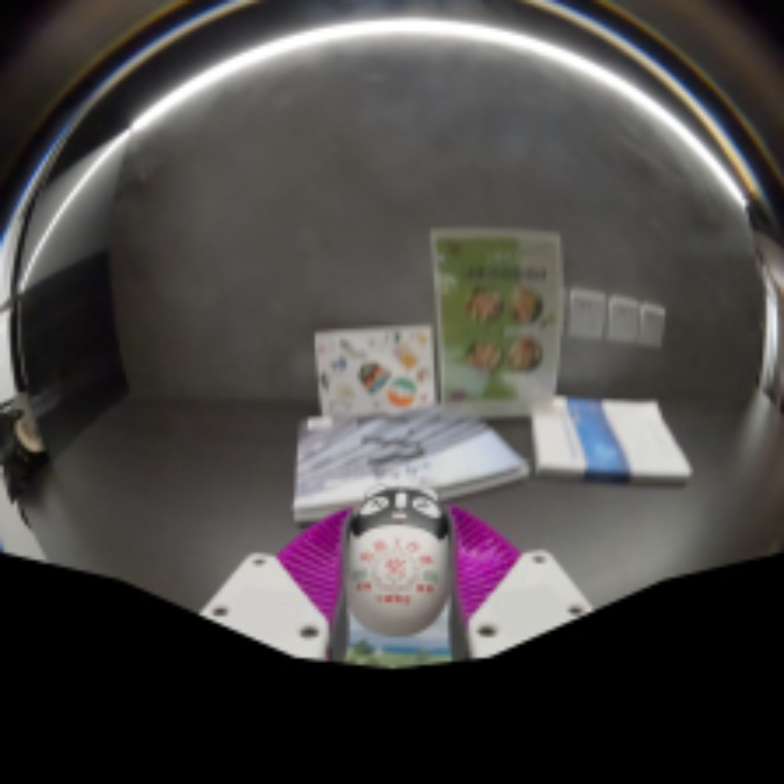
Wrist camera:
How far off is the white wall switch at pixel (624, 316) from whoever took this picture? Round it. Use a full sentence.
The distance between the camera and the white wall switch at pixel (624, 316) comes out to 0.49 metres.

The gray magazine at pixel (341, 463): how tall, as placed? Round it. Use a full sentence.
The gray magazine at pixel (341, 463) stands 0.02 metres high.

